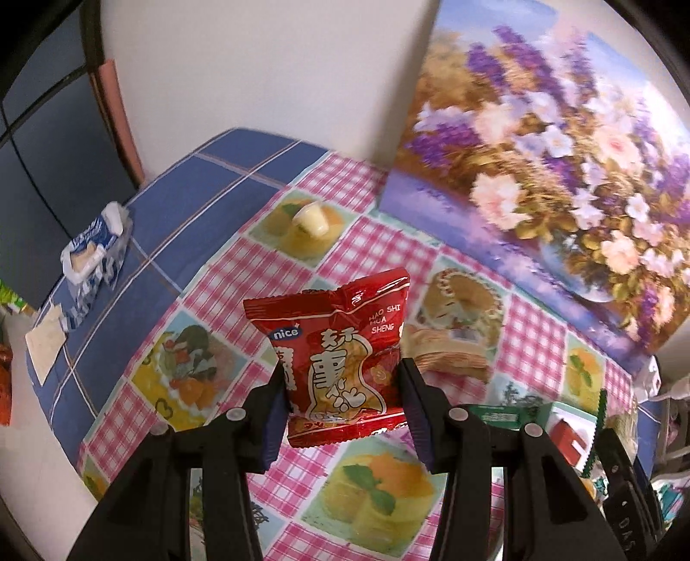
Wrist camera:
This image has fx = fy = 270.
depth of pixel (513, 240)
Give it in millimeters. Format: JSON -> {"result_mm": 298}
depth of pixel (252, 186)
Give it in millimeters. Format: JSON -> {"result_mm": 395}
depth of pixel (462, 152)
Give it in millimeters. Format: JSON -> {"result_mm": 268}
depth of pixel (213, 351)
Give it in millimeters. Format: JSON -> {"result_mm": 262}
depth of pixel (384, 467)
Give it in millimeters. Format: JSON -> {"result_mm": 217}
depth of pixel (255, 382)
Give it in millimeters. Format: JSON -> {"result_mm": 250}
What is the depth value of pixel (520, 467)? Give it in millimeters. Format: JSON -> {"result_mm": 51}
